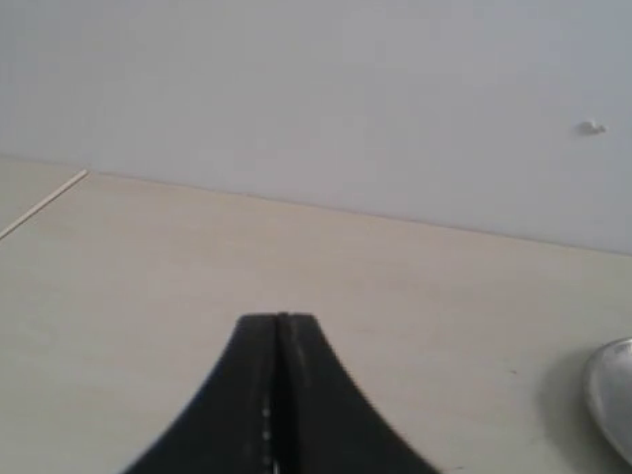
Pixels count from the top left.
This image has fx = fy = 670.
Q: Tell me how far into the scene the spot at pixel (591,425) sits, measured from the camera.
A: Around 454 millimetres
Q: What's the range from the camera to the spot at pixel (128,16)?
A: Around 642 millimetres
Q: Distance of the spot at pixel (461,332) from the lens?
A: Around 535 millimetres
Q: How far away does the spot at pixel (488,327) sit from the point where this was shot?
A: Around 544 millimetres
